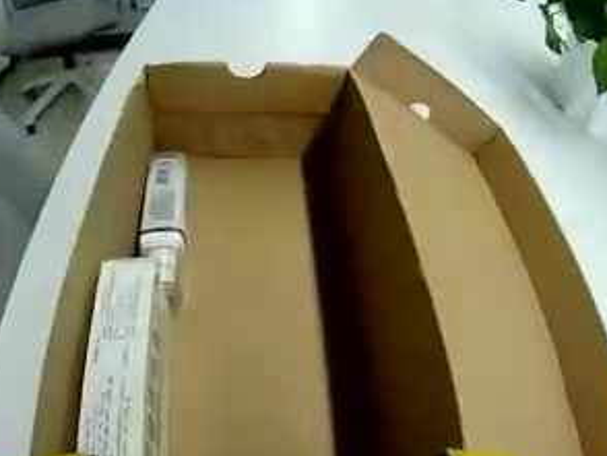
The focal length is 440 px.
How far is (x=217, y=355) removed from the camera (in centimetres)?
23.6

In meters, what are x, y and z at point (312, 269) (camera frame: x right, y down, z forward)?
(0.006, 0.027, 0.287)

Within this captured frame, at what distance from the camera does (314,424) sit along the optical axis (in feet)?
0.71

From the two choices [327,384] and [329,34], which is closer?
[327,384]

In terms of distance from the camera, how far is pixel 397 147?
0.26 metres

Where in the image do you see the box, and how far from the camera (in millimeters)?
(306,320), 260 millimeters

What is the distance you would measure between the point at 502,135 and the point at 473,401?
0.28m

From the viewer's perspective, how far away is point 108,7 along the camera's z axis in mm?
1484

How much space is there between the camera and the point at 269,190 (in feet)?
1.09

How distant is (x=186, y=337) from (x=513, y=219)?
0.26 meters

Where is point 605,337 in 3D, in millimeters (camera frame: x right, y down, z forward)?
(197, 64, 224)

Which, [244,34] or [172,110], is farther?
[244,34]

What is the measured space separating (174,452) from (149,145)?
0.22 metres

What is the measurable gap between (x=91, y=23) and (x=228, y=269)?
5.274ft

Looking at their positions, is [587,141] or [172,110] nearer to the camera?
[172,110]

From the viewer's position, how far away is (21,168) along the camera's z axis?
12.05 inches

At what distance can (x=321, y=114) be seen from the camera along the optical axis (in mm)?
331

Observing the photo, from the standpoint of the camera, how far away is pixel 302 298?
0.27 meters
